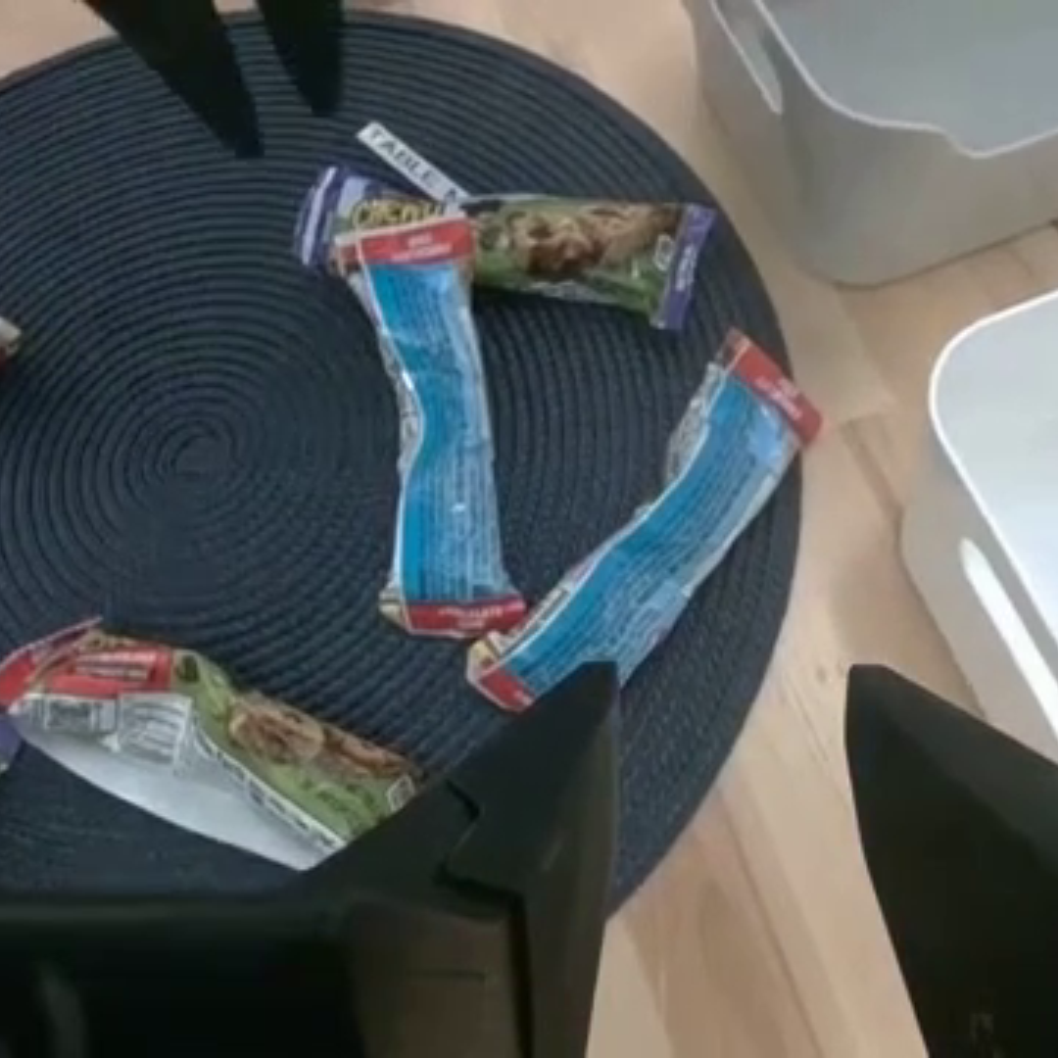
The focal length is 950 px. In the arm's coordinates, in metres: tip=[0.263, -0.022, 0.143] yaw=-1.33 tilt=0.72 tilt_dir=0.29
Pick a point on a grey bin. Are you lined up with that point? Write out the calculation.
Grey bin: pixel (1015, 98)
Spot straight below the gripper: (713, 811)
Offset right in the image ≈ 0.113 m
Offset up in the image ≈ 0.240 m
Image right, in the arm's axes = (cos(yaw), sin(yaw)) = (cos(-1.33), sin(-1.33)) = (0.238, -0.971)
Image up, in the arm's axes = (-sin(yaw), cos(yaw)) = (0.971, 0.238)
Move = offset right × image right + offset up × image up = 0.113 × (0.238, -0.971) + 0.240 × (0.971, 0.238) = (0.260, -0.053) m
New position = tip + move = (0.263, -0.022) + (0.260, -0.053) = (0.523, -0.075) m
Length of the move = √(0.260² + (-0.053)²) = 0.265 m
Lined up (within 0.02 m)? 0.265 ≥ 0.02, so no
